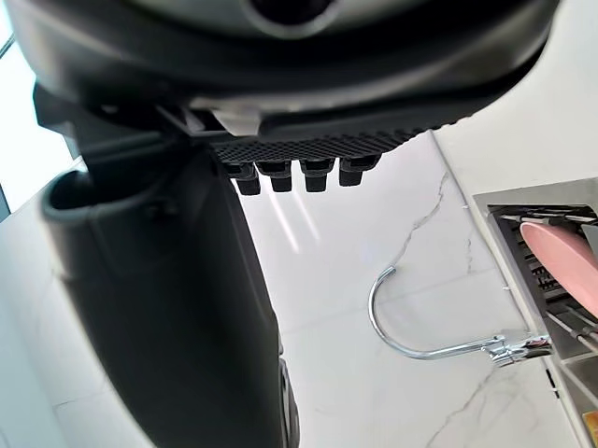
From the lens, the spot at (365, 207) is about 72.7 cm away.
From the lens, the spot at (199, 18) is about 3.9 cm away.
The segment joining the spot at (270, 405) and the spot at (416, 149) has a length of 71.4 cm.
